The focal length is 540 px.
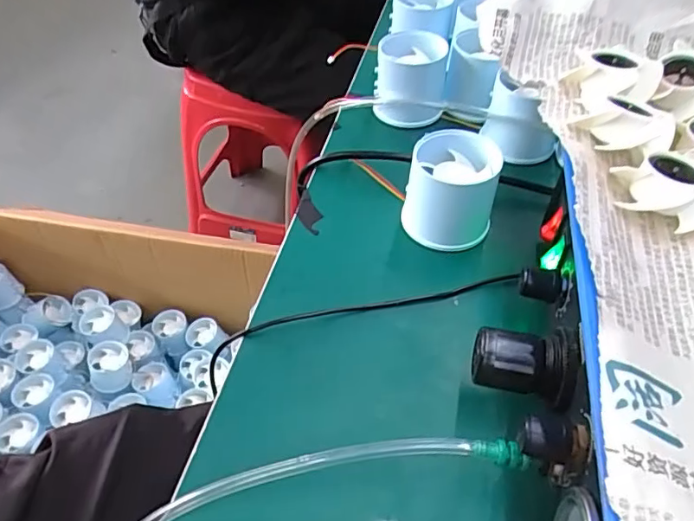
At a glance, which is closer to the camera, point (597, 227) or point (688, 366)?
point (688, 366)

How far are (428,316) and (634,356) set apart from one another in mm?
140

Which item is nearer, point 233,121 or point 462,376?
point 462,376

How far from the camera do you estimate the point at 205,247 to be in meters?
0.758

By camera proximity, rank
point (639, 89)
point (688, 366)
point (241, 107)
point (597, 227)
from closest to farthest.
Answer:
point (688, 366), point (597, 227), point (639, 89), point (241, 107)

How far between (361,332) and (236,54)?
2.476ft

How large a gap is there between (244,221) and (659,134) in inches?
40.97

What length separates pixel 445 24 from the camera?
471mm

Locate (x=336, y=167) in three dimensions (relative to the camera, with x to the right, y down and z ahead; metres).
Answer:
(-0.008, -0.065, 0.381)

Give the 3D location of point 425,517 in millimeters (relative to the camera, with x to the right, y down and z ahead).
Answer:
(33, 109, 230)

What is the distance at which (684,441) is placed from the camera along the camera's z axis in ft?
0.523

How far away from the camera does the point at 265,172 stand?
1.541m

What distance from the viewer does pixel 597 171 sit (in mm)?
238

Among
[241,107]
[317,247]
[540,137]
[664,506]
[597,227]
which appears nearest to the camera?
[664,506]

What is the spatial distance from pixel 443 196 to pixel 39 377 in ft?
2.192

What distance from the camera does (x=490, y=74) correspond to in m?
0.397

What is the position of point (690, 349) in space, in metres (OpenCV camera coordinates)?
(0.119, 0.031, 0.189)

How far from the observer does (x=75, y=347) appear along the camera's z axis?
880 millimetres

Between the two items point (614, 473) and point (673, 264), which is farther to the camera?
point (673, 264)

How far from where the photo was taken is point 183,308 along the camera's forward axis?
2.886 ft

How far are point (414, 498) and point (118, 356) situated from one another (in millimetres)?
640

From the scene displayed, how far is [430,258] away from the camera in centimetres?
33.6

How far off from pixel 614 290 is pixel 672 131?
10.3cm
